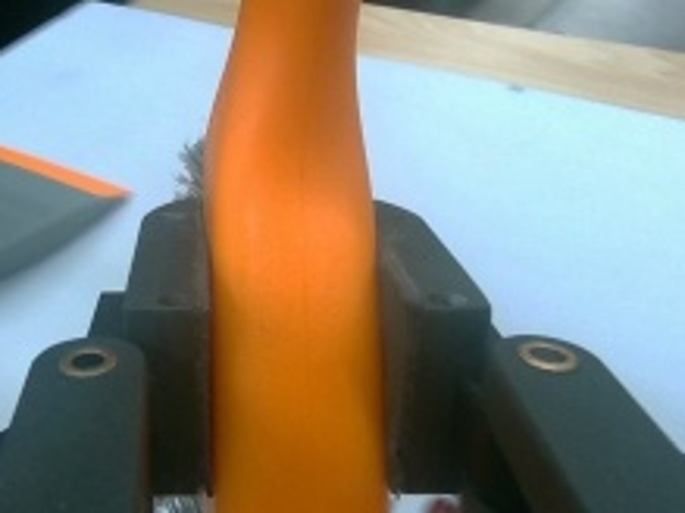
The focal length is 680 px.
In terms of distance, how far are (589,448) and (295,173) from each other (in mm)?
38

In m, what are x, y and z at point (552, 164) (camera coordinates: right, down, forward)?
(0.104, -0.047, 0.368)

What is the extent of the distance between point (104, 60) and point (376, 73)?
21.5cm

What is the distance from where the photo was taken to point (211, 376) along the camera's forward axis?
82mm

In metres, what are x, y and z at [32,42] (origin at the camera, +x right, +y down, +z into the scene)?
(-0.264, -0.184, 0.546)

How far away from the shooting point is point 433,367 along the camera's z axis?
0.08m

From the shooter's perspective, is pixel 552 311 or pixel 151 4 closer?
pixel 552 311

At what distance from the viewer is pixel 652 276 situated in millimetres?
309

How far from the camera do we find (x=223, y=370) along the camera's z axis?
0.08 meters

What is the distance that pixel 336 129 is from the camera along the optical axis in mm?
76

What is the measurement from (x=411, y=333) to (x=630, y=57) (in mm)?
443

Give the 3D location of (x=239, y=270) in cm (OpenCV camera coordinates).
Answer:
(-1.2, 0.2, 7.5)

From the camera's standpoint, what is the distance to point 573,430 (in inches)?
2.59

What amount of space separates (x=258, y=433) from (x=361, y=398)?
0.01 m

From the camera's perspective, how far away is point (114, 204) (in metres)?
0.37

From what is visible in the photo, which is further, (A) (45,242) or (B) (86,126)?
(B) (86,126)

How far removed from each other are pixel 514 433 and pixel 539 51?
0.45 meters

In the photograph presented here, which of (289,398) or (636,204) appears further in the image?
(636,204)

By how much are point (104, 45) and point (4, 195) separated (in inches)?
7.68

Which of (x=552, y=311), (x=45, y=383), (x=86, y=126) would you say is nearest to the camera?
(x=45, y=383)

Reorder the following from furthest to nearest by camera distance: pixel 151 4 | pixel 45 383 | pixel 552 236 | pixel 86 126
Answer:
pixel 151 4, pixel 86 126, pixel 552 236, pixel 45 383

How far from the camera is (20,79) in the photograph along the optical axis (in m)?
0.50

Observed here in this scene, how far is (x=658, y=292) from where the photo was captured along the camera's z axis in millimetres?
303
